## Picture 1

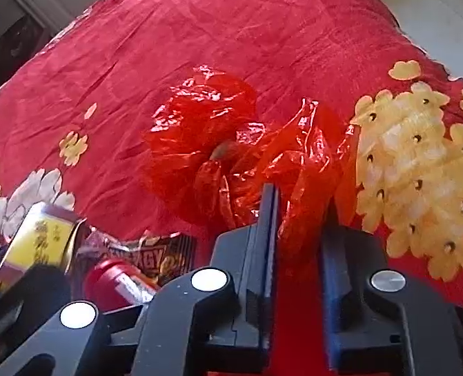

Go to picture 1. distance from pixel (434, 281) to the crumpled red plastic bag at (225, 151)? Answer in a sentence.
It's about 0.090 metres.

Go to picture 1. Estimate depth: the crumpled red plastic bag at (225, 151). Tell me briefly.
Looks like 0.164 metres.

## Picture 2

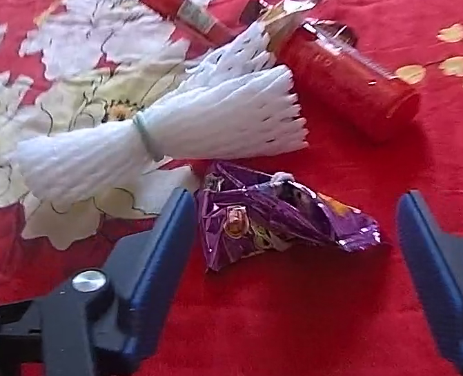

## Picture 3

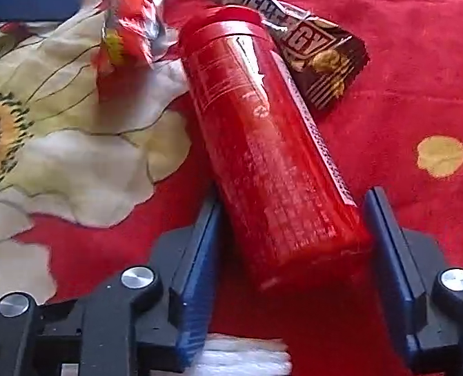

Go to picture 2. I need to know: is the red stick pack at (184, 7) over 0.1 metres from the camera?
Yep.

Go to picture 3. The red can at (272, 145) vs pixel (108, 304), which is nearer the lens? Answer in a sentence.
Pixel (108, 304) is nearer the lens.

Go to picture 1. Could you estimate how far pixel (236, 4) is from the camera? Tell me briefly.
Approximately 0.296 metres.

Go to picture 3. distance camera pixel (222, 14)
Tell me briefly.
Roughly 0.120 metres from the viewpoint.

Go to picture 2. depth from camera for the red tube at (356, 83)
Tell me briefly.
Somewhere near 0.188 metres.

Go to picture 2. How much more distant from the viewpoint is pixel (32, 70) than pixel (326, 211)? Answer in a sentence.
Pixel (32, 70) is farther by 0.136 metres.

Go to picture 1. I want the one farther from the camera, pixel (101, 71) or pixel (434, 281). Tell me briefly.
Pixel (101, 71), I'd say.

